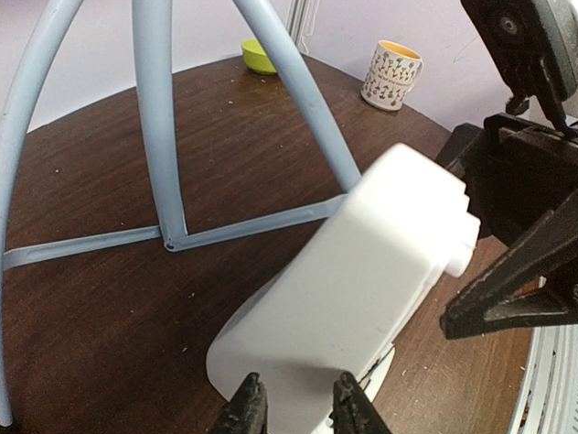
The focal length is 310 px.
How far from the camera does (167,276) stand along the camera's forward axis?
25.4cm

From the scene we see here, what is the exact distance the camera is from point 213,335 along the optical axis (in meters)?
0.228

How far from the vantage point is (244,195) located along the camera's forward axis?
0.335 meters

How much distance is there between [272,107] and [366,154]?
0.169 m

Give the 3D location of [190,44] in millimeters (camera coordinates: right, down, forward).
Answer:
(-198, -346, 533)

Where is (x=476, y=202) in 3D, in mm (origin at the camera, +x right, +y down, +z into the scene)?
(99, -8, 143)

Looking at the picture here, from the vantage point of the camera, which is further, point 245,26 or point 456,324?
point 245,26

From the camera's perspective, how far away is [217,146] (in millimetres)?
386

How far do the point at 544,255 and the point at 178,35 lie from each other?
2.068ft

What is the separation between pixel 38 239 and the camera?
24.6 cm

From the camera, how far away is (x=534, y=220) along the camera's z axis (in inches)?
4.60

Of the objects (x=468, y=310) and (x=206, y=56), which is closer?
(x=468, y=310)

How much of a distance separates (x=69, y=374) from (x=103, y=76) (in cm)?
46.7

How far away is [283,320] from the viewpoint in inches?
3.29

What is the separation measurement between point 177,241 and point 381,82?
1.533ft

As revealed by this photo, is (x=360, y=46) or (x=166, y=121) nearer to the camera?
(x=166, y=121)

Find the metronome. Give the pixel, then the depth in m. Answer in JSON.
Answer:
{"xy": [354, 300], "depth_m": 0.071}

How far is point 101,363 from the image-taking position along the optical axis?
0.191 metres
